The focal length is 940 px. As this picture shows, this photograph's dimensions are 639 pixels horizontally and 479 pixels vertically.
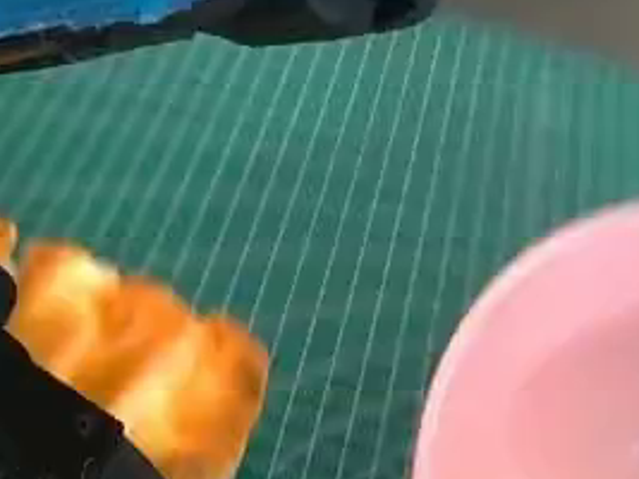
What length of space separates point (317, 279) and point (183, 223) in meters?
0.049

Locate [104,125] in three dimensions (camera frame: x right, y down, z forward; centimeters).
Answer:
(-8.0, -4.2, 34.0)

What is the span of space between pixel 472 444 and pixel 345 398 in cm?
8.1

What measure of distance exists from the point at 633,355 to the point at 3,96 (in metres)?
0.232

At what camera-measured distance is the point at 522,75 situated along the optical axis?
1.314ft

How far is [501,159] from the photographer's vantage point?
0.368 m

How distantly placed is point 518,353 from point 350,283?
0.334 feet

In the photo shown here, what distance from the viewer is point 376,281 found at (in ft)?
1.058

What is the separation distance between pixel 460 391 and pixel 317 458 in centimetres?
9.4

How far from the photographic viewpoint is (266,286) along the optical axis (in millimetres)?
312

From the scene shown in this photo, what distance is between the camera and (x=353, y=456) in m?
0.283

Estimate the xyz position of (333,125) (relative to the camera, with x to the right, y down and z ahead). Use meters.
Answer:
(0.005, -0.044, 0.362)

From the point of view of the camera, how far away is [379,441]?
28.7 cm

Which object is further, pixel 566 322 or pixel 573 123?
pixel 573 123

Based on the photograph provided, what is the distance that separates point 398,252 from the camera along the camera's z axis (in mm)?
332

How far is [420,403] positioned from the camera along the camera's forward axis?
0.977 feet

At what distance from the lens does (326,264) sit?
32.2cm

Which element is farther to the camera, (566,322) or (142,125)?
(142,125)

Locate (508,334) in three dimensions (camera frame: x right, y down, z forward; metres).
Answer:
(0.042, 0.021, 0.215)

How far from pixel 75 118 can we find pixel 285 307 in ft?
0.354
